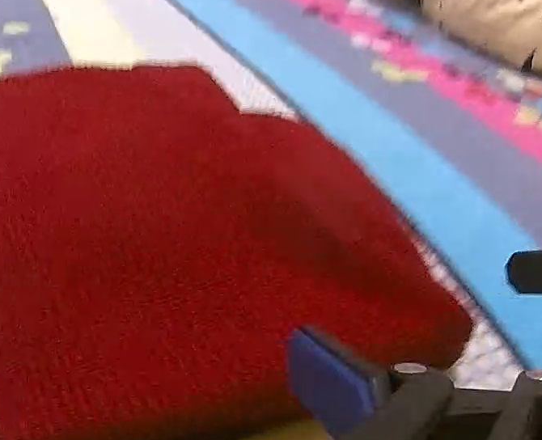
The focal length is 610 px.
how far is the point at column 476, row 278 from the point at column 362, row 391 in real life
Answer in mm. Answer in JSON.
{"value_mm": 356}

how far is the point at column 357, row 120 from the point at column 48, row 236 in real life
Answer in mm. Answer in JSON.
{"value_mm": 397}

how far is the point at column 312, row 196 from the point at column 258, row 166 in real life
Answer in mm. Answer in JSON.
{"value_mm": 38}

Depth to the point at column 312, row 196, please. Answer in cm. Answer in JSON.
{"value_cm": 35.4}

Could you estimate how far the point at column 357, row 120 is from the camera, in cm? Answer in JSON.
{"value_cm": 62.2}

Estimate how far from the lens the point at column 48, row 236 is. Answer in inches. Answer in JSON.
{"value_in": 12.0}

